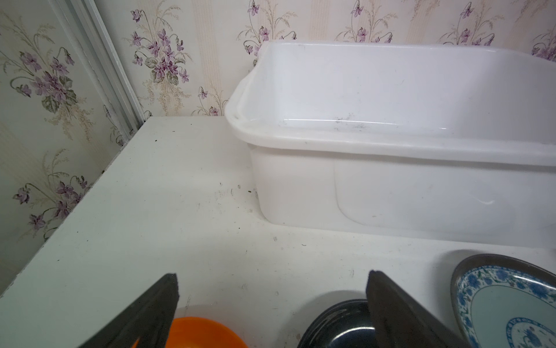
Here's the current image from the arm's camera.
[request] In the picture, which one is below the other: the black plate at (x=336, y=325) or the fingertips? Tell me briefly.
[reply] The black plate at (x=336, y=325) appears below the fingertips in the picture.
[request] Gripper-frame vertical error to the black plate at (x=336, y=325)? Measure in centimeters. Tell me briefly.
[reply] It's 9.6 cm down.
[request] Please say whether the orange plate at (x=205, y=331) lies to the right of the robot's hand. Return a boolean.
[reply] False
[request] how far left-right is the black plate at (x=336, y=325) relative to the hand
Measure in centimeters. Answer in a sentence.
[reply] Laterally, the black plate at (x=336, y=325) lies away from the gripper tips by 5.3 cm right.
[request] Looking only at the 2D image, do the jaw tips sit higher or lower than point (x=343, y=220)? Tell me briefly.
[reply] The jaw tips are lower in the 2D image.
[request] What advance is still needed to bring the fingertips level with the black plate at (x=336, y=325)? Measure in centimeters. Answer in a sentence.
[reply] The fingertips would come level with the black plate at (x=336, y=325) after a forward move of 3.0 cm.
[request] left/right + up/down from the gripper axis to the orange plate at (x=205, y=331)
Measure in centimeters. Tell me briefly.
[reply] Go 5.8 cm left and 9.6 cm down.
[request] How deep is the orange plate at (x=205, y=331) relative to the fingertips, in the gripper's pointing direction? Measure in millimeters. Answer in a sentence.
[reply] The forward offset of the orange plate at (x=205, y=331) from the gripper's fingertips along the tool axis is 26 mm.
